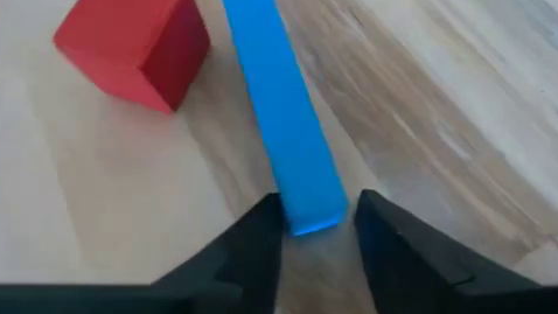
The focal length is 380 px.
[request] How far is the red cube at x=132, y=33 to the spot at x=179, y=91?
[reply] 2.4cm.
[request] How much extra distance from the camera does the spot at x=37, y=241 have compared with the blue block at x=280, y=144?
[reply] 2.3cm.
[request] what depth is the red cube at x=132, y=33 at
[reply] 9.0cm.
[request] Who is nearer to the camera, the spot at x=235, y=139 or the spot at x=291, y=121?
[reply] The spot at x=291, y=121.
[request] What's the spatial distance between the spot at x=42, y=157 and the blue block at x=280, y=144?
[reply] 7.7cm.
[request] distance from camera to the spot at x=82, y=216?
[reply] 10.7cm.
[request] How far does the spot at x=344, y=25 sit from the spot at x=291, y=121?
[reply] 5.2cm.
